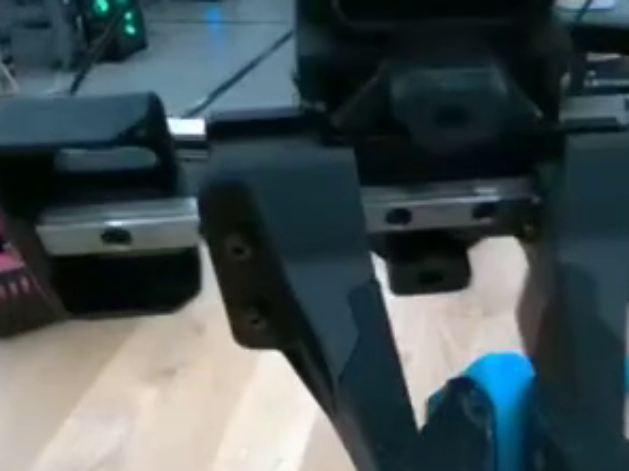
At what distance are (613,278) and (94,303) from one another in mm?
123

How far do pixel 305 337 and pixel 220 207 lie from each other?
30 millimetres

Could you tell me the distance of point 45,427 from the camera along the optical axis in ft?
1.33

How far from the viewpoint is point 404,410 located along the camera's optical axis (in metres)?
0.12

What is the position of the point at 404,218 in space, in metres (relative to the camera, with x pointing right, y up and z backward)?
(0.021, 0.004, -0.159)

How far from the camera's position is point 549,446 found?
0.08m

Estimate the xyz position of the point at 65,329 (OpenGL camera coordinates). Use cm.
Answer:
(-16.5, -6.5, -49.7)

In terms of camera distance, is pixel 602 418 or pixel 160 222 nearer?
pixel 602 418

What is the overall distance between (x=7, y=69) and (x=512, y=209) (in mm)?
5138

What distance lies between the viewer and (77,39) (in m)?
5.04

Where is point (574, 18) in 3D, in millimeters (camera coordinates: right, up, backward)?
(431, 361, -1111)

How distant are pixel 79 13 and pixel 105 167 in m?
5.31

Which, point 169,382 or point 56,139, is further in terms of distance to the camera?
point 169,382

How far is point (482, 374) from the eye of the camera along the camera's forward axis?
0.334ft

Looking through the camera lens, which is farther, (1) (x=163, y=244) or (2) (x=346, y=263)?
(1) (x=163, y=244)

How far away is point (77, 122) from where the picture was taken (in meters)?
0.14

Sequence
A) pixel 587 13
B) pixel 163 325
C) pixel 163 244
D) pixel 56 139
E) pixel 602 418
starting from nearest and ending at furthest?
pixel 602 418 → pixel 56 139 → pixel 163 244 → pixel 163 325 → pixel 587 13

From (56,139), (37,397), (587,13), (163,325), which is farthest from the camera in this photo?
(587,13)

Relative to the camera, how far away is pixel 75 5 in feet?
16.55

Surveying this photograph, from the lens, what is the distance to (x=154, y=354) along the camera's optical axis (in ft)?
1.51

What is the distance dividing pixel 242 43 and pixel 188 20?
77.7 centimetres

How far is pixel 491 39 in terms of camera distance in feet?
0.51
